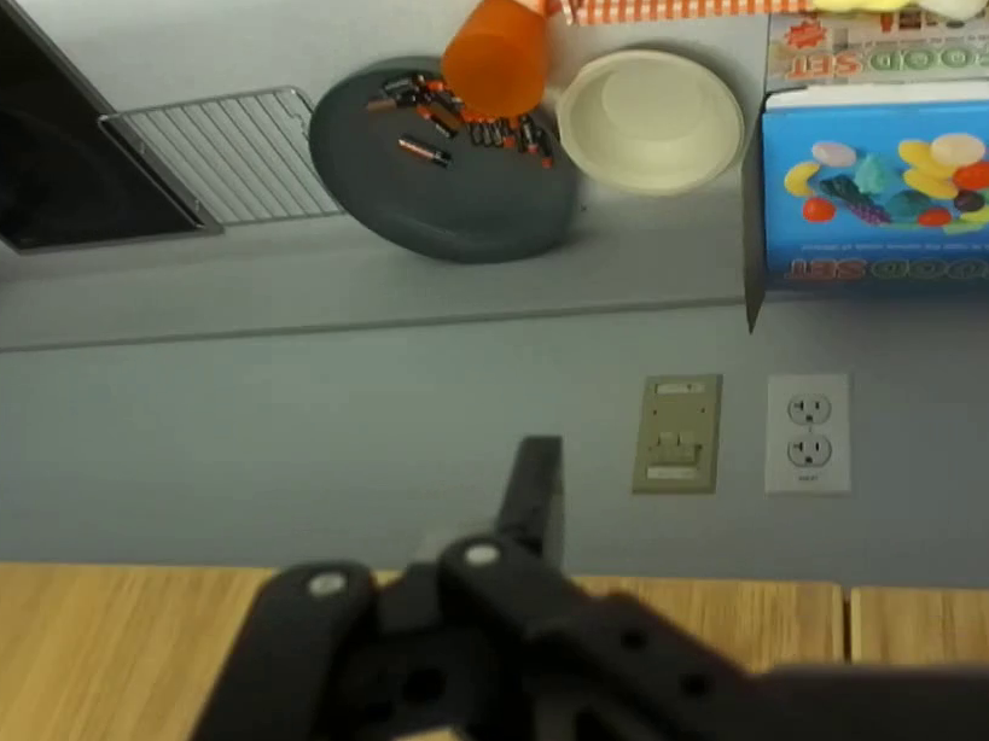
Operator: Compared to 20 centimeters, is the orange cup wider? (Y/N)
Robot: N
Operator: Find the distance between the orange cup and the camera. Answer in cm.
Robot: 68.2 centimeters
